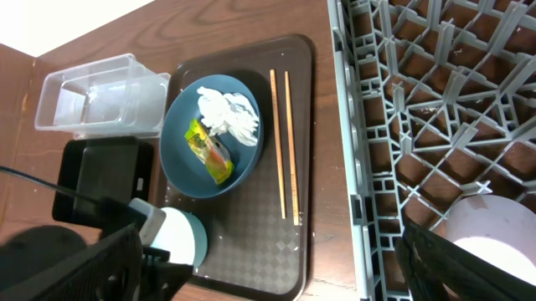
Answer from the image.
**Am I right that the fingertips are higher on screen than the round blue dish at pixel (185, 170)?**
no

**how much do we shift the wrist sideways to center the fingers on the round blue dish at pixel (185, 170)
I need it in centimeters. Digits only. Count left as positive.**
14.3

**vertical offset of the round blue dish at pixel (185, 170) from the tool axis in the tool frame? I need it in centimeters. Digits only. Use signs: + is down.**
16.1

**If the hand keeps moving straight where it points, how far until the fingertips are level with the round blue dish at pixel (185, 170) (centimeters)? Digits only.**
34.6

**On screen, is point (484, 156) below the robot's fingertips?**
no

